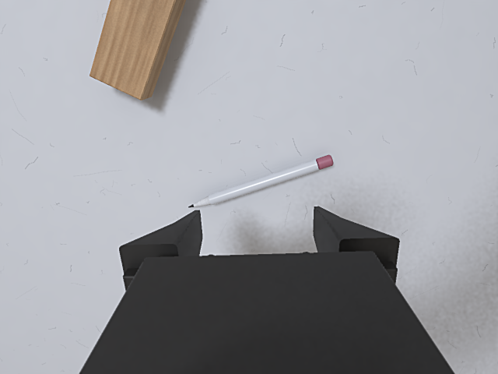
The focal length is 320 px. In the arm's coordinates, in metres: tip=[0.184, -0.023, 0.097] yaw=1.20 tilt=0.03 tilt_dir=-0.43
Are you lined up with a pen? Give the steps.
Pen: pixel (266, 181)
Going straight down, the gripper lands at: (255, 175)
Offset right in the image ≈ 0.007 m
Offset up in the image ≈ -0.002 m
Image right, in the arm's axes = (cos(yaw), sin(yaw)) = (cos(1.20), sin(1.20)) = (0.362, 0.932)
Image up, in the arm's axes = (-sin(yaw), cos(yaw)) = (-0.932, 0.362)
Move = offset right · image right + offset up · image up = 0.007 · (0.362, 0.932) + (-0.002) · (-0.932, 0.362) = (0.004, 0.006) m
Target = tip + move = (0.184, -0.023) + (0.004, 0.006) = (0.188, -0.017) m
Distance to move = √(0.004² + 0.006²) = 0.007 m
Lined up (within 0.02 m)? 0.007 < 0.02, so yes
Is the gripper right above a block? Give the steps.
Block: pixel (135, 44)
Going straight down, the gripper lands at: (255, 175)
Offset right in the image ≈ -0.068 m
Offset up in the image ≈ 0.092 m
Image right, in the arm's axes = (cos(yaw), sin(yaw)) = (cos(1.20), sin(1.20)) = (0.362, 0.932)
Image up, in the arm's axes = (-sin(yaw), cos(yaw)) = (-0.932, 0.362)
Move = offset right · image right + offset up · image up = -0.068 · (0.362, 0.932) + 0.092 · (-0.932, 0.362) = (-0.110, -0.030) m
Target = tip + move = (0.184, -0.023) + (-0.110, -0.030) = (0.074, -0.053) m
Distance to move = √((-0.110)² + (-0.030)²) = 0.114 m
Lined up (within 0.02 m)? 0.114 ≥ 0.02, so no
